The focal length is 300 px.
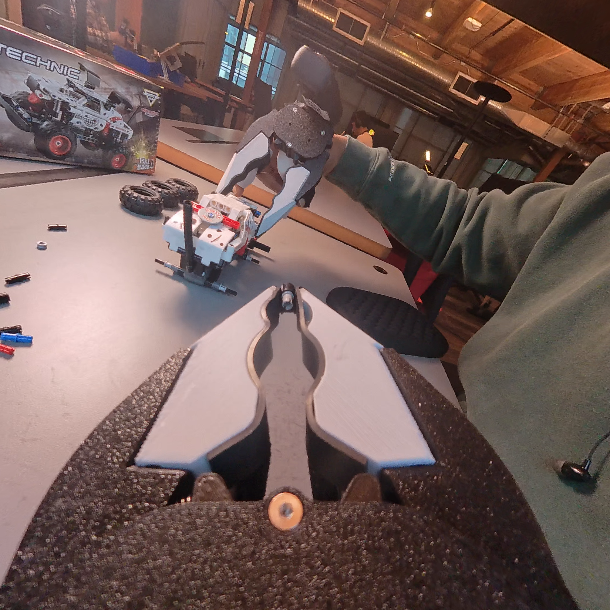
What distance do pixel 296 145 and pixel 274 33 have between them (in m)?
6.536

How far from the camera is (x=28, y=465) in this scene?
0.140 m

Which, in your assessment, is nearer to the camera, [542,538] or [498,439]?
[542,538]

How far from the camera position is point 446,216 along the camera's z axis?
0.461m

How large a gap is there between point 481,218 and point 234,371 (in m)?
0.462

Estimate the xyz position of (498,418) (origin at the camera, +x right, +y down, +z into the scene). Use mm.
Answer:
(178, 106, 275)

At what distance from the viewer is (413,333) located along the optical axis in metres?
0.410

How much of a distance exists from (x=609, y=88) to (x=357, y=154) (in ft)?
21.809

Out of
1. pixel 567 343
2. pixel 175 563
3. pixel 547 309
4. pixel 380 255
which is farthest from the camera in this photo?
pixel 380 255

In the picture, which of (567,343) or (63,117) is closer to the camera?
(567,343)

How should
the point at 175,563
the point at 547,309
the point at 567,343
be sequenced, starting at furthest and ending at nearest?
the point at 547,309 > the point at 567,343 > the point at 175,563

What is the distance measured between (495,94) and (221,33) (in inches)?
148.54

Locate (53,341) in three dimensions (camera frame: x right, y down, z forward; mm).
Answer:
(-178, 27, 202)

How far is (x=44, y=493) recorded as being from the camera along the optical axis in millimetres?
133

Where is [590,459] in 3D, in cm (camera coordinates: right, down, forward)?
(19.3, 10.5, 20.2)

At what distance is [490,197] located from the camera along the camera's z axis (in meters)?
0.443

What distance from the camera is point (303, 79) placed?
308 millimetres

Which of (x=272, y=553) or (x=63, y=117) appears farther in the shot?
(x=63, y=117)

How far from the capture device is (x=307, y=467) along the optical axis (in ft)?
0.662

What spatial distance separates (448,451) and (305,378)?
21.8 centimetres

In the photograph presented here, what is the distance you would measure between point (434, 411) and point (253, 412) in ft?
0.150

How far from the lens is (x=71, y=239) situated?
0.309 meters

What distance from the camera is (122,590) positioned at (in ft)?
0.129
